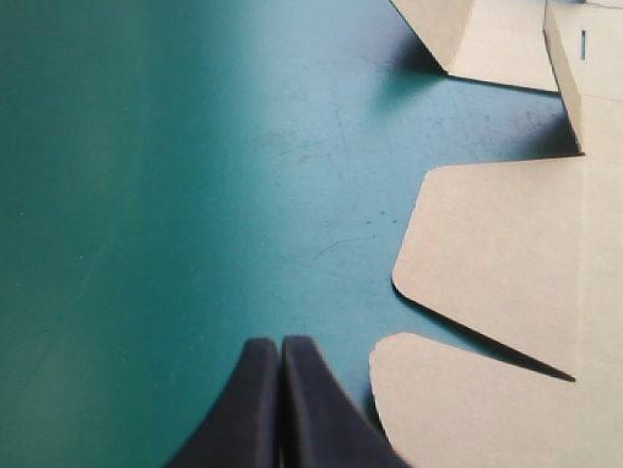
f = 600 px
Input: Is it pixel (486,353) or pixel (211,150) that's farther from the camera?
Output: Pixel (211,150).
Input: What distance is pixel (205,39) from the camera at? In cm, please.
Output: 56.8 cm.
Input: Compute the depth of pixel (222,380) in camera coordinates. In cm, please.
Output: 30.1 cm.
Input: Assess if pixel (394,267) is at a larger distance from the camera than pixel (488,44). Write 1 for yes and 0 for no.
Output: 0
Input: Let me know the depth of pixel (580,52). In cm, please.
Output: 54.7 cm.
